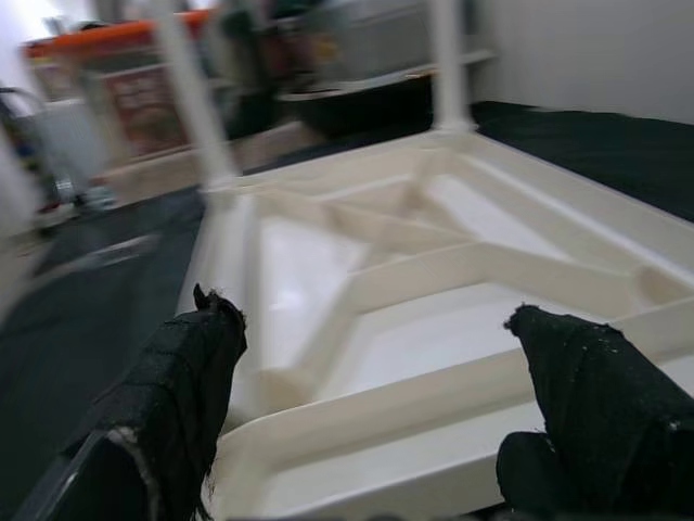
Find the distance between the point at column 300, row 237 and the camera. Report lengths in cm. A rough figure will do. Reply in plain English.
From the lens, the point at column 300, row 237 is about 46 cm away.
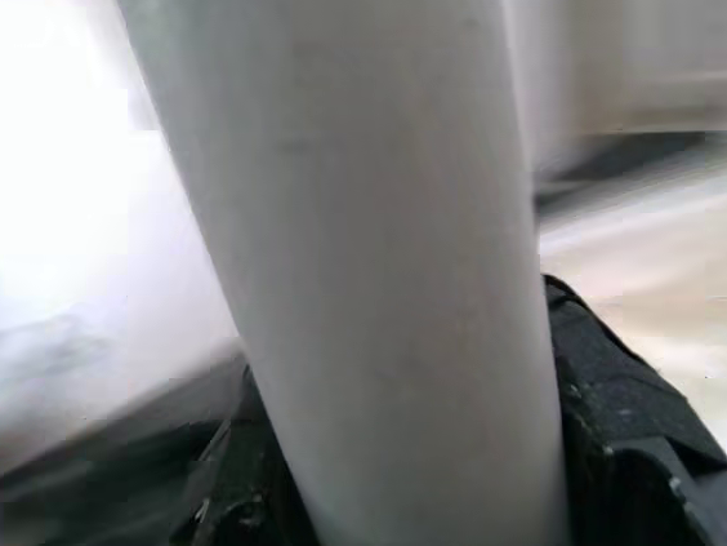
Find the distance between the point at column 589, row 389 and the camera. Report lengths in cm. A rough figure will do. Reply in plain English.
From the lens, the point at column 589, row 389 is about 6 cm away.
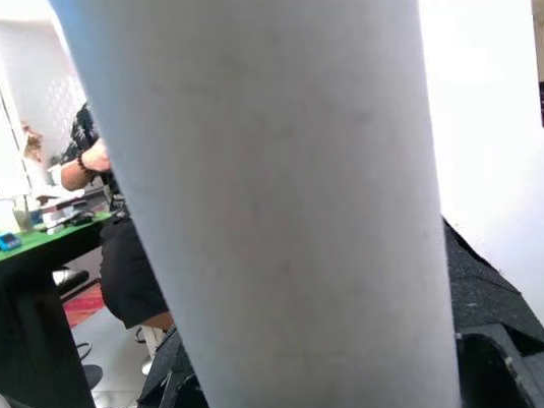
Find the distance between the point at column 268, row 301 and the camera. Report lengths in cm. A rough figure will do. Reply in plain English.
From the lens, the point at column 268, row 301 is about 5 cm away.
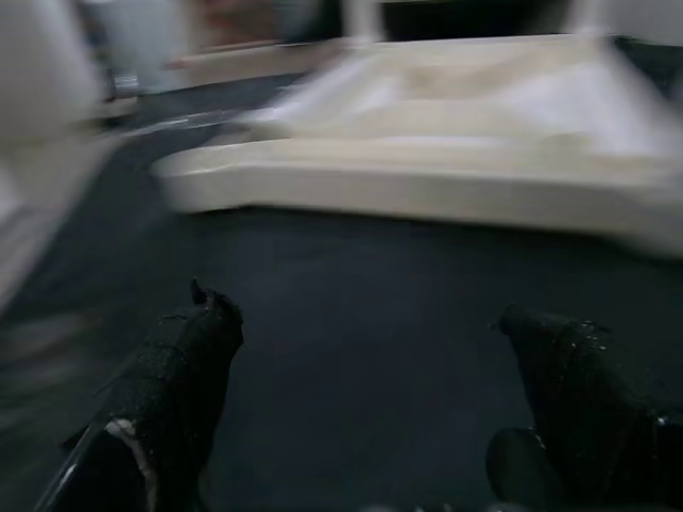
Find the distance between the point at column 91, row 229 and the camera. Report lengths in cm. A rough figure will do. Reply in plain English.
From the lens, the point at column 91, row 229 is about 30 cm away.
